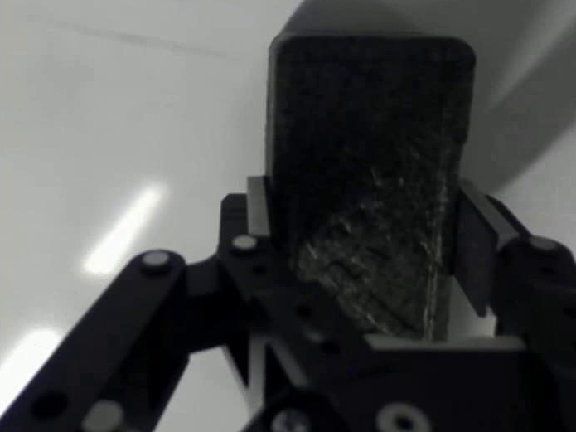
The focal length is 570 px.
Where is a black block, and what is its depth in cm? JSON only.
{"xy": [364, 116], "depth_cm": 14.1}
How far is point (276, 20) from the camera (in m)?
0.16
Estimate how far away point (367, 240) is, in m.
0.15
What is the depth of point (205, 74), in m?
0.17
